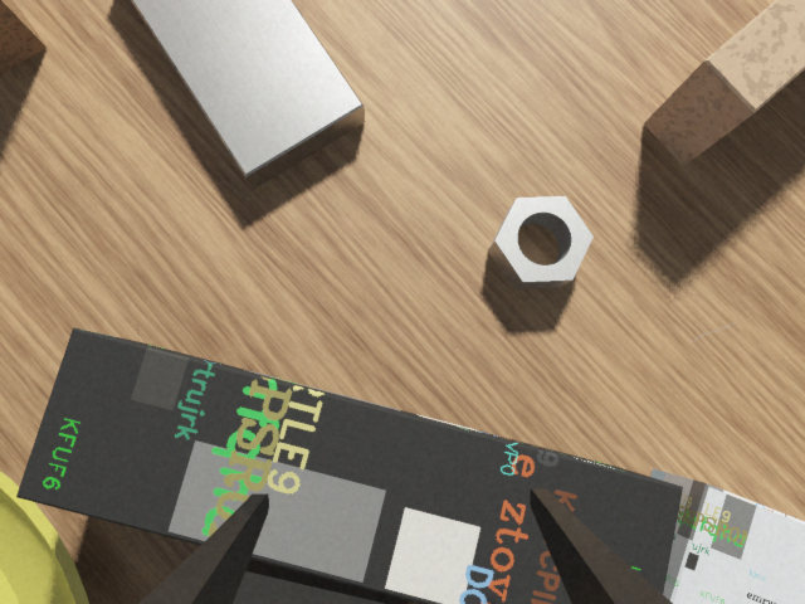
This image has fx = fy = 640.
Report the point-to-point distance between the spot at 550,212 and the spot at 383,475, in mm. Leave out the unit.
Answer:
117
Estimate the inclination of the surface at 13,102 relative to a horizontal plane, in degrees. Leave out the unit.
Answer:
0
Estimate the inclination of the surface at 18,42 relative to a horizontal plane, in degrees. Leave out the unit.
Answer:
90
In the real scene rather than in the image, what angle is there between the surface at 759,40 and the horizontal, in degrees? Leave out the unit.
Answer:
0
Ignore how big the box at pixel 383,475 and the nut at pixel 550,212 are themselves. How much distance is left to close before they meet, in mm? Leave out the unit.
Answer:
56
